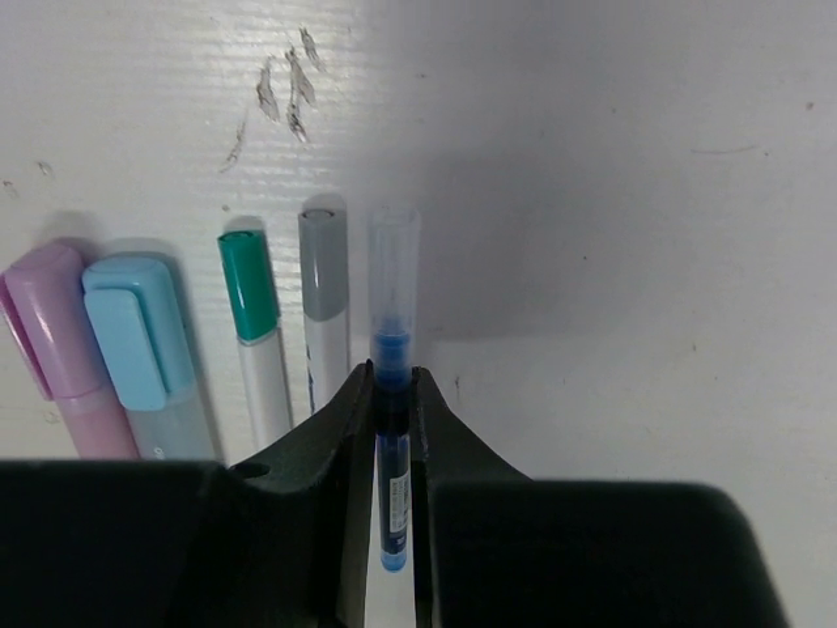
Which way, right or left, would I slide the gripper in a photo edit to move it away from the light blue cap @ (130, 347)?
Right.
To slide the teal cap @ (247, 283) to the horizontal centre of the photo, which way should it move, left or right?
Right.
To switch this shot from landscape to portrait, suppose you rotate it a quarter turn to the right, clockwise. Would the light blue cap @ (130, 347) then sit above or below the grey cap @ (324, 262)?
Above.
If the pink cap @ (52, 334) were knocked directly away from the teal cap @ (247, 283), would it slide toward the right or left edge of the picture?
Left.
